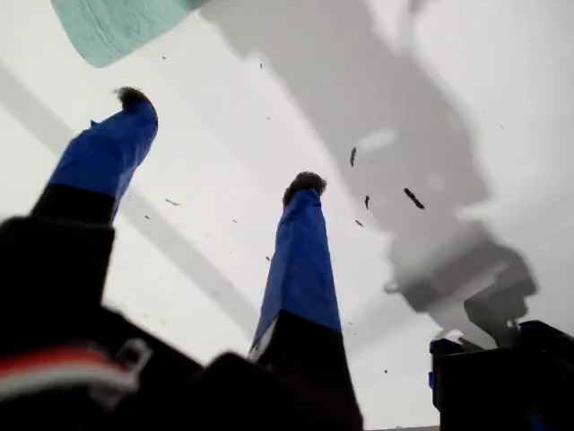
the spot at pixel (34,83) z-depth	25.4 cm
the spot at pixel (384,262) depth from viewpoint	25.6 cm
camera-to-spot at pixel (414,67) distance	17.6 cm
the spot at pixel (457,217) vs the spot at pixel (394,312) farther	The spot at pixel (394,312)
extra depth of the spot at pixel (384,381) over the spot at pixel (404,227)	10.7 cm
